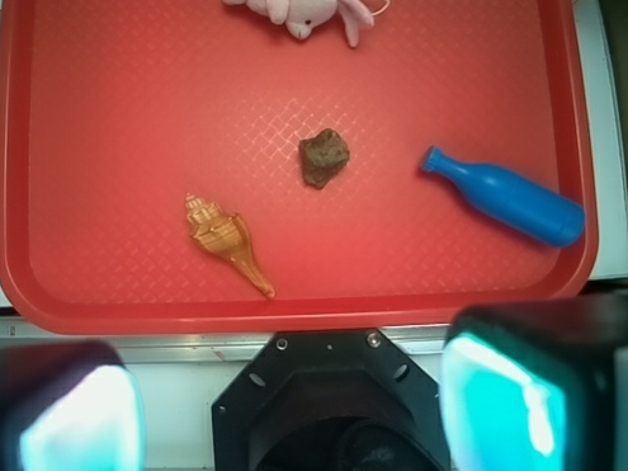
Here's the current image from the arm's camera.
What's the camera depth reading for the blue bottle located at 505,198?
286 millimeters.
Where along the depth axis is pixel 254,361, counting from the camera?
271 millimeters.
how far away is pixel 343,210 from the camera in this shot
294 millimeters.
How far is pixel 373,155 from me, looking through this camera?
296 millimeters.
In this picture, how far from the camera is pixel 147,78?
281 millimeters.
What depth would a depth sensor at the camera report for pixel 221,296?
285 millimeters.
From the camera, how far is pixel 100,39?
279 millimeters.
